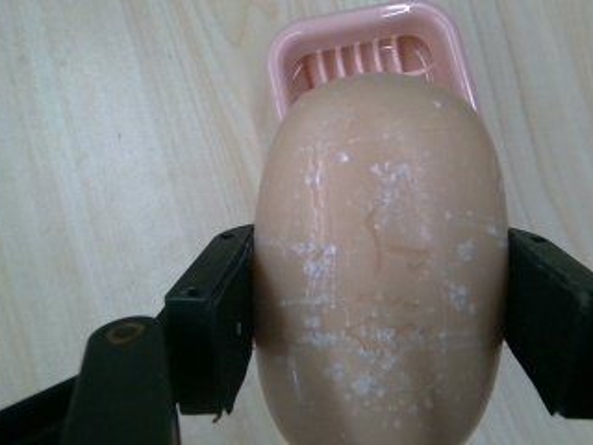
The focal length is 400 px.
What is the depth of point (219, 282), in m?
0.070
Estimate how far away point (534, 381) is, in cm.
7.7
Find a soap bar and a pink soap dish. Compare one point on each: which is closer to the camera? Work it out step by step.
Soap bar: at (378, 256), depth ≈ 7.2 cm
Pink soap dish: at (395, 38), depth ≈ 17.4 cm
Comparison: 7.2 < 17.4
Closer to the camera: soap bar
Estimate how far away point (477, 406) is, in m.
0.080
